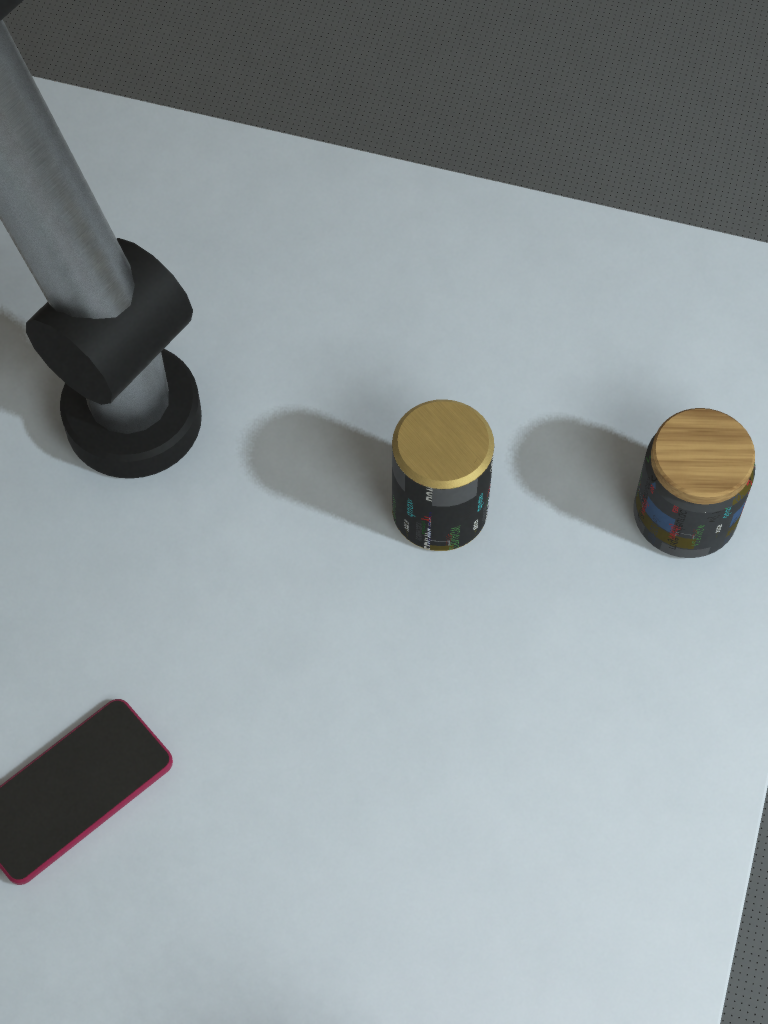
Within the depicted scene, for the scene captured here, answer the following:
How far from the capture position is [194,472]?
146.8cm

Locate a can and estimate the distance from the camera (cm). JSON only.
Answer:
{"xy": [441, 474], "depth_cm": 134.1}

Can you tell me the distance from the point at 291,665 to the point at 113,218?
43.6cm

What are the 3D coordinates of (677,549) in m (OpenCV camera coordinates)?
(0.221, 0.028, 1.416)

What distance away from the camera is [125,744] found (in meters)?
1.356

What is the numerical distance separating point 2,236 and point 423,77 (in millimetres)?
1235

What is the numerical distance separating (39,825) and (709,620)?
51.4 cm

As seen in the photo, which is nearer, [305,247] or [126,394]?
[126,394]

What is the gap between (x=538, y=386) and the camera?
1.502 meters

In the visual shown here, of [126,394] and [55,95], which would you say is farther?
[55,95]

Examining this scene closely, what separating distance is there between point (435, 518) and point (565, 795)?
0.728 feet

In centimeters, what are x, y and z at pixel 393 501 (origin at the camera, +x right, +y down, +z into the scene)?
(0.7, -0.8, 141.9)

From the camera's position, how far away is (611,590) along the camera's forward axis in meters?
1.420

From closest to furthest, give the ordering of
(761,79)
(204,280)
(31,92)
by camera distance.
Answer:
(31,92)
(204,280)
(761,79)

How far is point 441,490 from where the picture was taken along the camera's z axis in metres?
1.343

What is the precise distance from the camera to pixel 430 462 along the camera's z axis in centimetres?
134.6

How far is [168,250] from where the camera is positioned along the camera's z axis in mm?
1564

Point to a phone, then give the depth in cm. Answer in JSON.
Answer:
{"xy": [76, 788], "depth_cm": 134.1}

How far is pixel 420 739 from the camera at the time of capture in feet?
4.482
